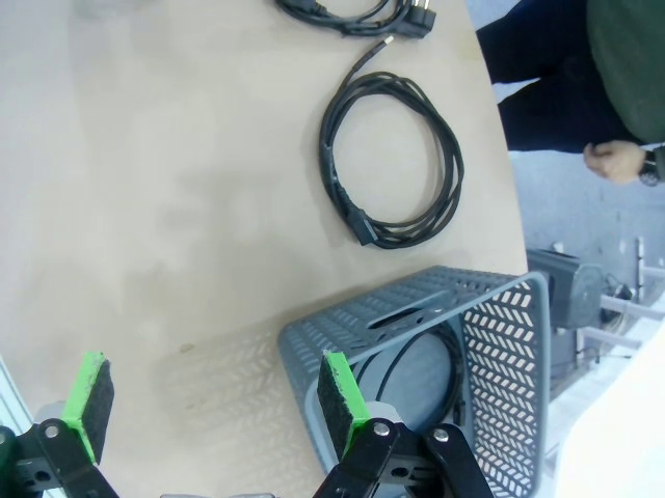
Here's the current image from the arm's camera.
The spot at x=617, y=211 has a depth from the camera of 74.9 in.
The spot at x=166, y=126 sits 11.2 in from the camera.
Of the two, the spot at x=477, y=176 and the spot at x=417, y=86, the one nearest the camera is the spot at x=417, y=86.
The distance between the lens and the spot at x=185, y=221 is 11.8 in.
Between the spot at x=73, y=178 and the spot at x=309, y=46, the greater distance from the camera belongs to the spot at x=309, y=46.
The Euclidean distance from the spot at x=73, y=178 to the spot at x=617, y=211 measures 103.1 in.
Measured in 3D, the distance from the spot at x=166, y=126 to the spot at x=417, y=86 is 9.4 in.
